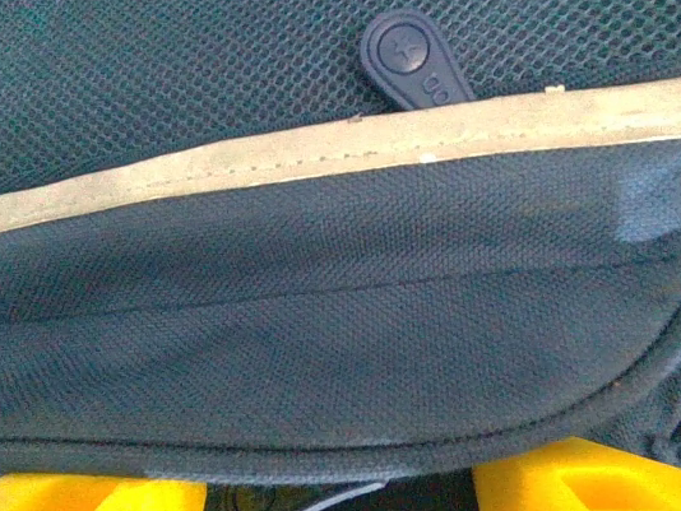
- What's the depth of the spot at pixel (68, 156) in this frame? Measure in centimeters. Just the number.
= 9.4
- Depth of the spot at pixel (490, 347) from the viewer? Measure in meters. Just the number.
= 0.080
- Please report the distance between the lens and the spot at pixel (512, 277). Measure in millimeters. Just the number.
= 88
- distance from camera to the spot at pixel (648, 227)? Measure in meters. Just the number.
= 0.086
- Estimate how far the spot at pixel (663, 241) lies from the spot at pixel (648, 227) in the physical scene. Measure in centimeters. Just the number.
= 0.4
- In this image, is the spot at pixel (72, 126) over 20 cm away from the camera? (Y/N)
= N
